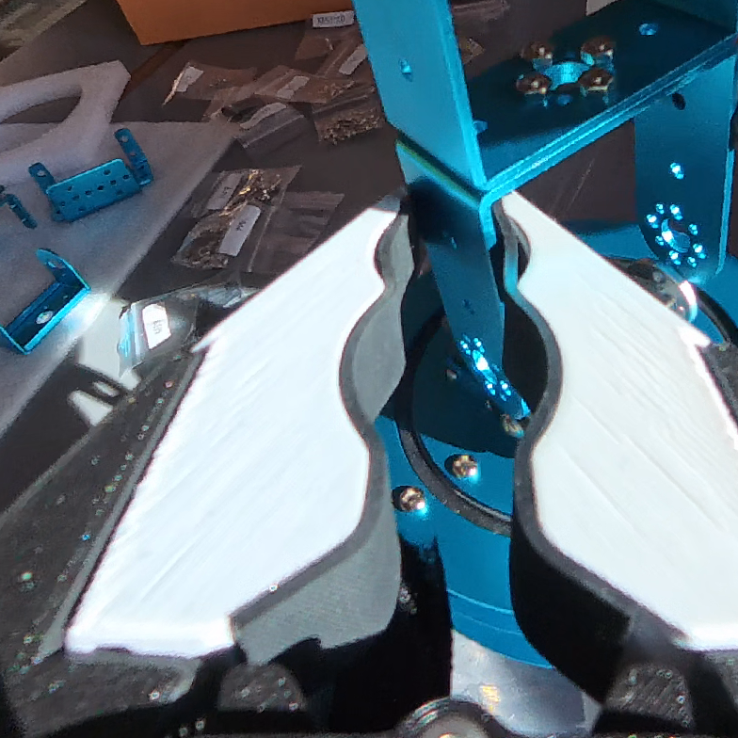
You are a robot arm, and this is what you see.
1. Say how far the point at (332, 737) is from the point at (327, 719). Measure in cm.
18.4
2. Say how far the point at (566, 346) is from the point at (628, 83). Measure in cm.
5.2
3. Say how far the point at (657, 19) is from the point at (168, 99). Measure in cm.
44.6
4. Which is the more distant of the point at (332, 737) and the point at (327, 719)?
point at (327, 719)
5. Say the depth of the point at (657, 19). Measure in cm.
12.3
